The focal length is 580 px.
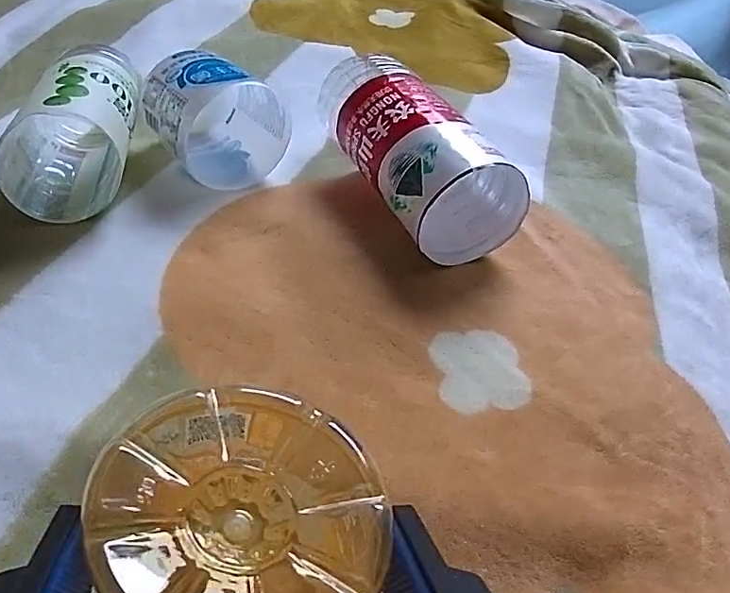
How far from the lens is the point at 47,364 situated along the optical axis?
0.614ft

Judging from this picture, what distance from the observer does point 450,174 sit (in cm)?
24.4

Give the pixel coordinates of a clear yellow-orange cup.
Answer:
(237, 543)

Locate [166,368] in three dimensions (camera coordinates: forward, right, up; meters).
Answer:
(0.197, -0.070, -0.025)

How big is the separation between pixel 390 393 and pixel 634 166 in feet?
0.97

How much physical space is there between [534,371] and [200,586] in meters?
0.17

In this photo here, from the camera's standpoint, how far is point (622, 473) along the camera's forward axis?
0.20 metres

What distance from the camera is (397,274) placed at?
263 millimetres

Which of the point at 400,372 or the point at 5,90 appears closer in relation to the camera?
the point at 400,372

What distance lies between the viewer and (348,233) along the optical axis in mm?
278

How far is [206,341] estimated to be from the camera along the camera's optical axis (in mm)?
212

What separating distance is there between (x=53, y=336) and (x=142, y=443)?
11.3 cm

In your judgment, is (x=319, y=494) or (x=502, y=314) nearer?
(x=319, y=494)

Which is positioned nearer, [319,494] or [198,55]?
[319,494]

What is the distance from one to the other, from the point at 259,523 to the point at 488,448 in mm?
116

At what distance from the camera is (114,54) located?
283 mm

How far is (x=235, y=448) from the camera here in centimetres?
11.7

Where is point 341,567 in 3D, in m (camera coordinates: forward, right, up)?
(0.104, -0.003, -0.052)
